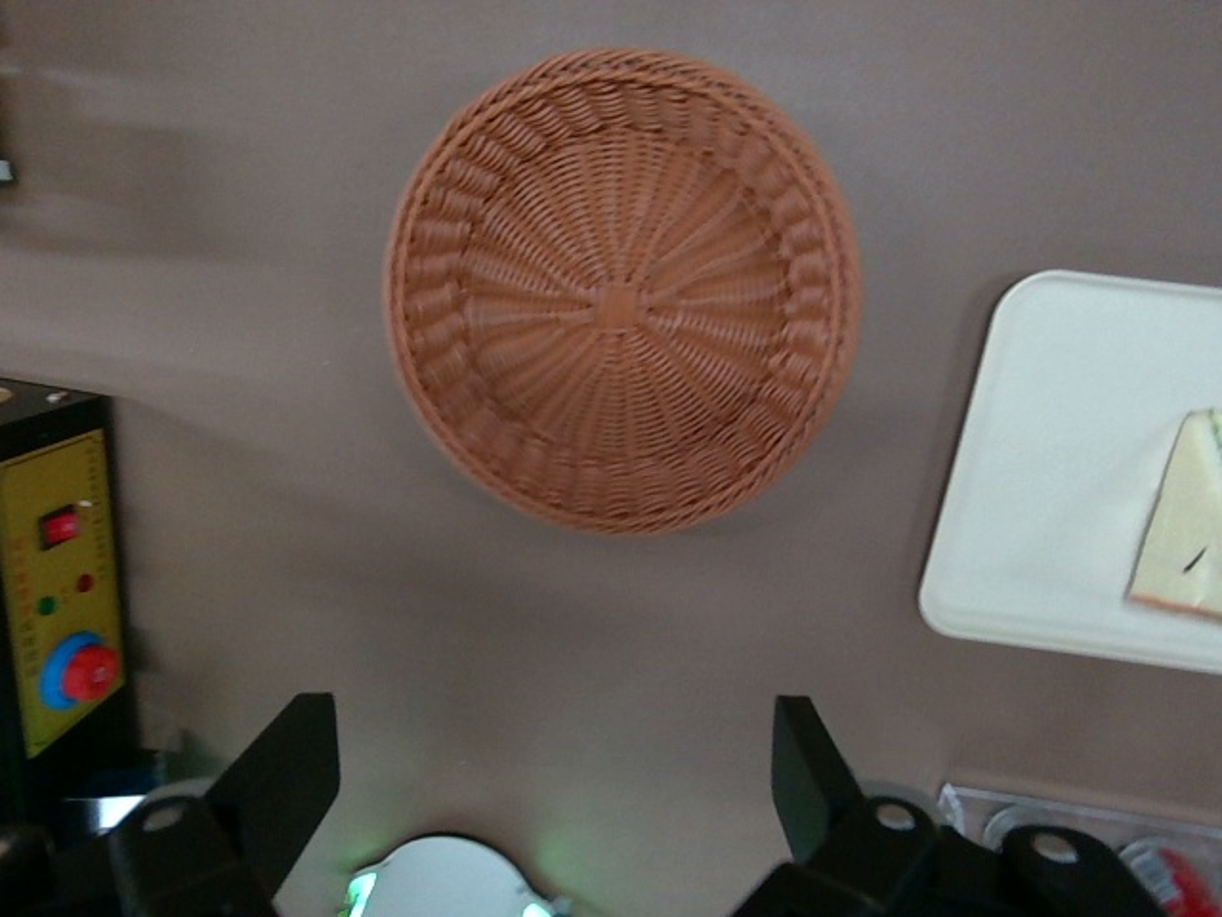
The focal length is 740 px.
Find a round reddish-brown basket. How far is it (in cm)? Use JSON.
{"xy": [625, 287], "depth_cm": 49.2}
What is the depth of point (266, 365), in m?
0.546
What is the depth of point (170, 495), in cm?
58.6
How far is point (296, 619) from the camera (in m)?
0.611
